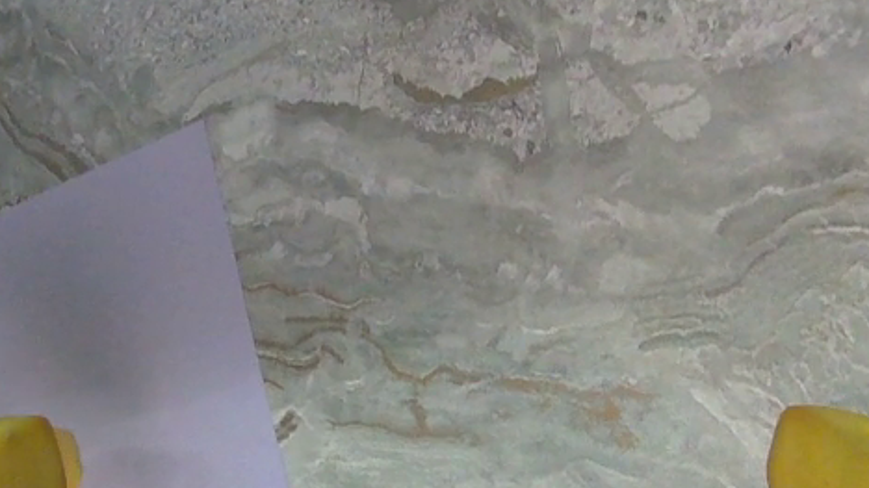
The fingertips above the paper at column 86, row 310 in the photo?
no
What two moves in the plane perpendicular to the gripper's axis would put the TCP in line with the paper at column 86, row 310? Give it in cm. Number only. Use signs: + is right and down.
[-11.9, 8.7]
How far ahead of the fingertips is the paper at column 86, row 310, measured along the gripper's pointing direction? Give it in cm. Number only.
14.9
